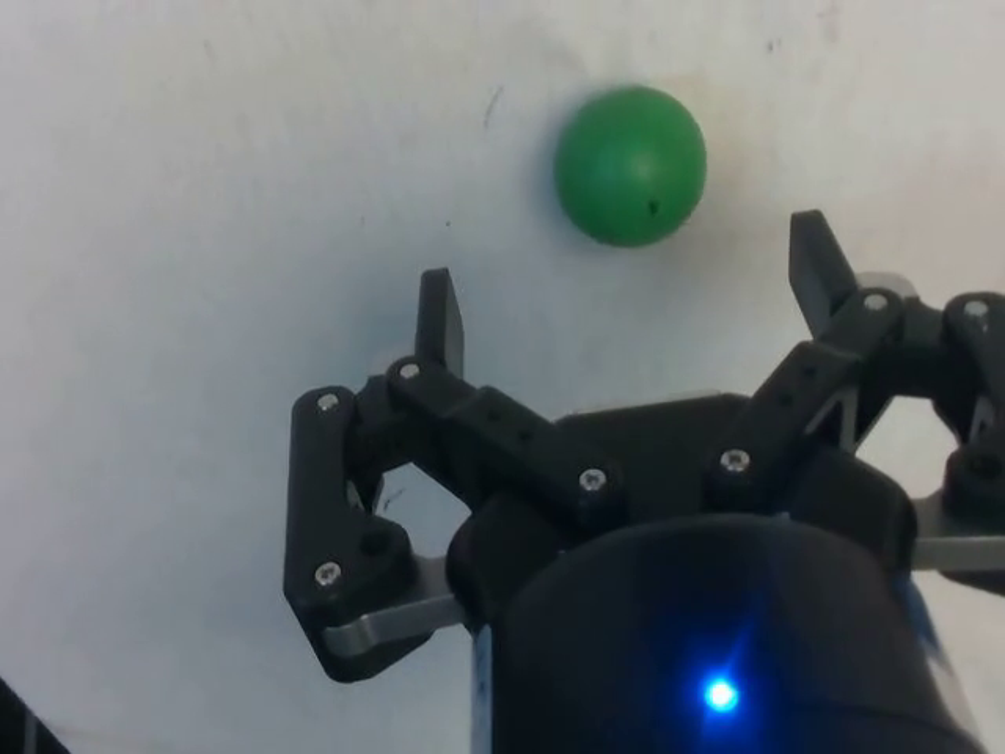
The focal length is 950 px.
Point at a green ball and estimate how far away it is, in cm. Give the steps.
Location: (630, 157)
Edge pixels: (630, 88), (630, 245)
Apparent size = 245 - 88 = 157 px
Actual size ~ 4.3 cm
Depth = focal length * actual size / apparent size = 950 * 4.3 / 157 = 26.0 cm
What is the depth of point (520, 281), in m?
0.33
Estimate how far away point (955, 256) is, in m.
0.32
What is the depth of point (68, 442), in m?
0.38
